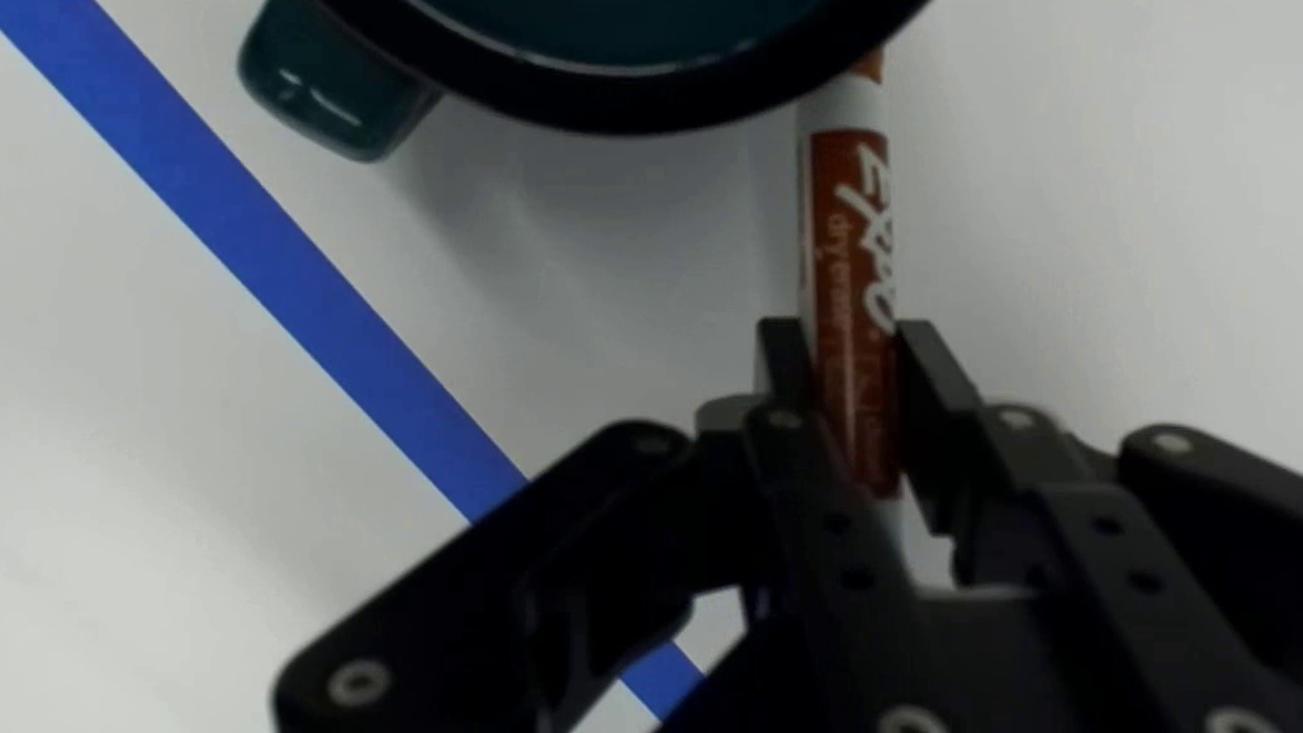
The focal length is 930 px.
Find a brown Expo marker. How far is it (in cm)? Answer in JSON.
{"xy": [849, 227], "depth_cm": 16.0}
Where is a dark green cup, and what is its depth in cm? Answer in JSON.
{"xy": [616, 94], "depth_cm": 12.4}
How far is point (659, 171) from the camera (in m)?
0.223
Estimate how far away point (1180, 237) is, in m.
0.225
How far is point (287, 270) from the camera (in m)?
0.240
